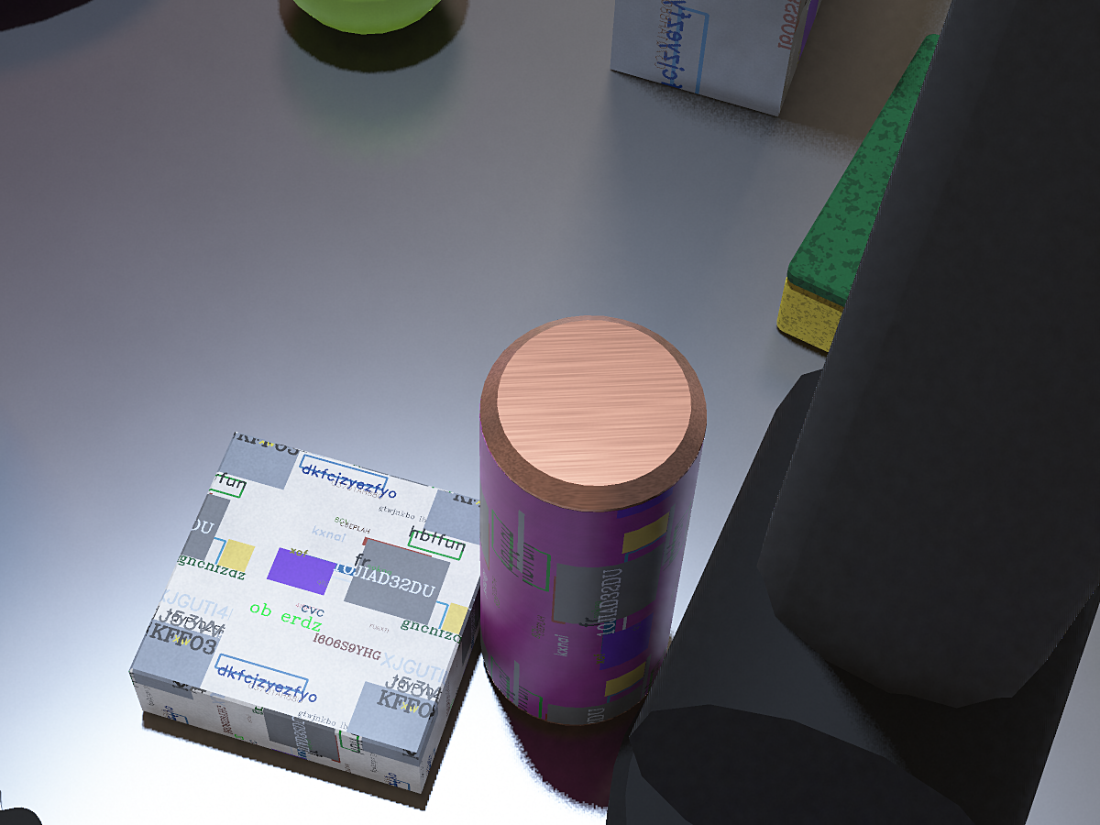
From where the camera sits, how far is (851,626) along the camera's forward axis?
0.390 m

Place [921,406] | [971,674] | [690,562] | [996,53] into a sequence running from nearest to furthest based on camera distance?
1. [996,53]
2. [921,406]
3. [971,674]
4. [690,562]

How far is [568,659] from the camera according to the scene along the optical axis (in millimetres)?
547

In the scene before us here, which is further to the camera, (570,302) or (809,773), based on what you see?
(570,302)

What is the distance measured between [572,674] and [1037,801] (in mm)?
137

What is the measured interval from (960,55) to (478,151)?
16.61 inches

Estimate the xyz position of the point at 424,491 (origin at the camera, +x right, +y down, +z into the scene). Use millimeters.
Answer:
(-35, 22, 594)

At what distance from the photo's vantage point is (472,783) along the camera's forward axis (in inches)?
22.82

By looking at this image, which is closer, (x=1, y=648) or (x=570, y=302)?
(x=1, y=648)

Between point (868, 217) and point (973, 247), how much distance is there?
0.353m

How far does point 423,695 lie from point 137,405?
143 millimetres

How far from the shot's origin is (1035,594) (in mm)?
363

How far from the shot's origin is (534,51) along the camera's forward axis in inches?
28.17

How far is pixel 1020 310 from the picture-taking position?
0.963 feet

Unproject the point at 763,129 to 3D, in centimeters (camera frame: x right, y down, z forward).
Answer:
(7.1, -9.4, 70.1)

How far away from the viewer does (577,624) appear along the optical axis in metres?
0.529

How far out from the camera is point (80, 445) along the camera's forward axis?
63.1 cm
